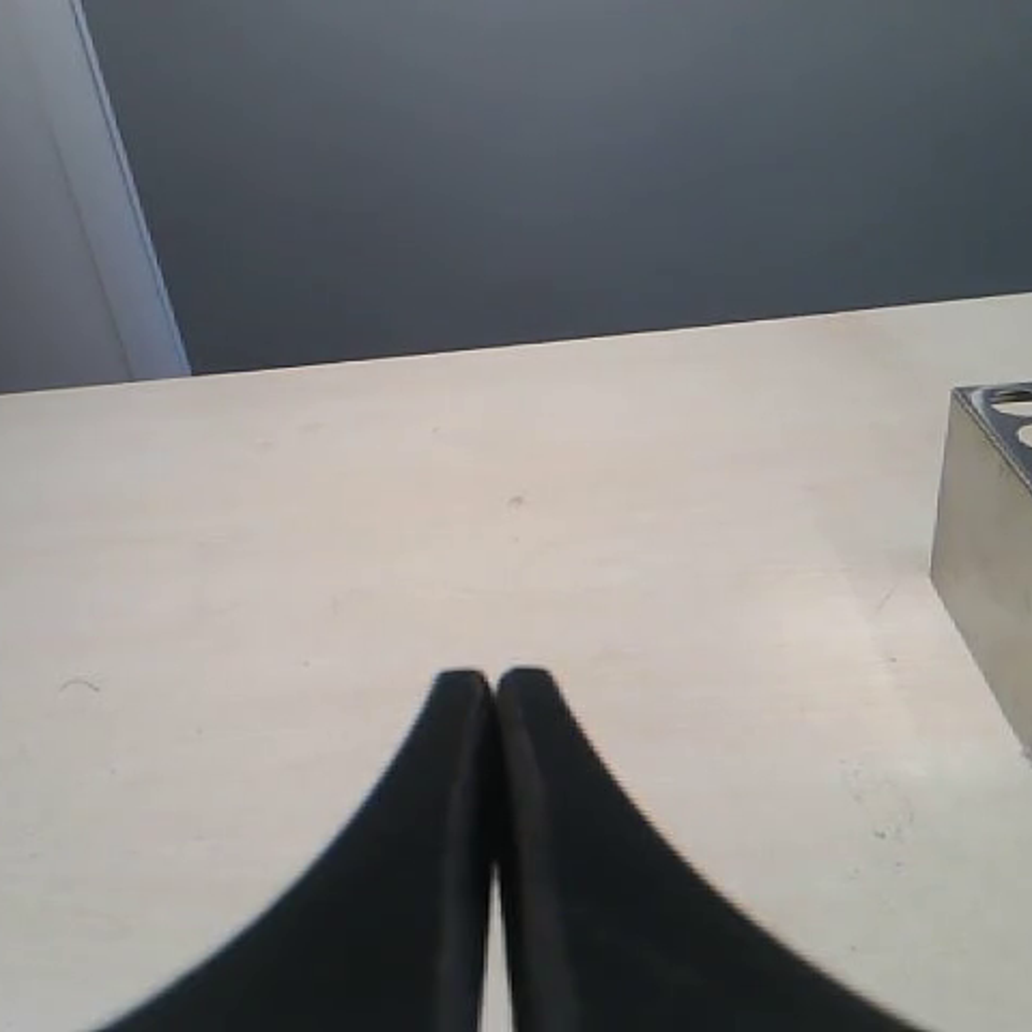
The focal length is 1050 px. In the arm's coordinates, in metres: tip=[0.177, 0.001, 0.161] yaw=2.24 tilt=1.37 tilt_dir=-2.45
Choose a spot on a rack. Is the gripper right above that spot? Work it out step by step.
Rack: pixel (1011, 560)
Where the gripper would land: below the image
Offset right in the image ≈ 0.165 m
Offset up in the image ≈ 0.206 m
Image right, in the arm's axes = (cos(yaw), sin(yaw)) = (cos(2.24), sin(2.24)) = (-0.620, 0.784)
Image up, in the arm's axes = (-sin(yaw), cos(yaw)) = (-0.784, -0.620)
Move = offset right * image right + offset up * image up = 0.165 * (-0.620, 0.784) + 0.206 * (-0.784, -0.620) = (-0.264, 0.002) m
Target = tip + move = (0.177, 0.001) + (-0.264, 0.002) = (-0.087, 0.003) m
Distance to move = sqrt((-0.264)^2 + 0.002^2) = 0.264 m
Lined up (within 0.02 m)? 0.264 >= 0.02, so no
